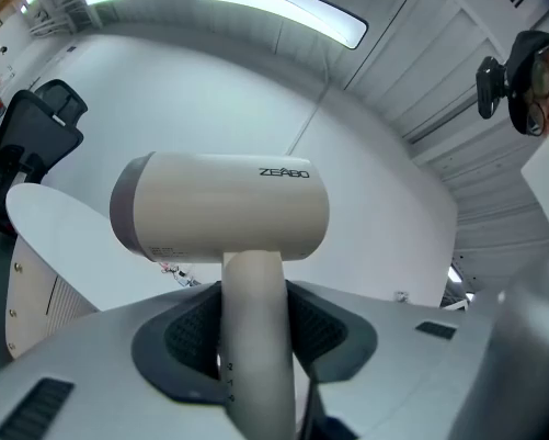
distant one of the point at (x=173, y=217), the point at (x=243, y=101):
the point at (x=243, y=101)
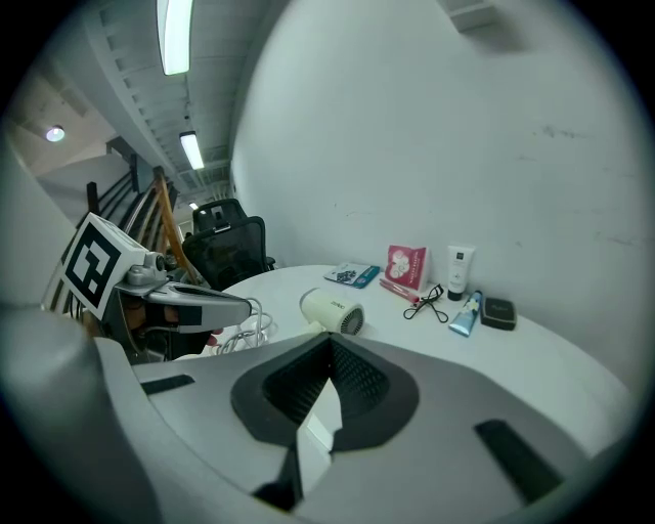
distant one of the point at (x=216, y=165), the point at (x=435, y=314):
the point at (x=216, y=165)
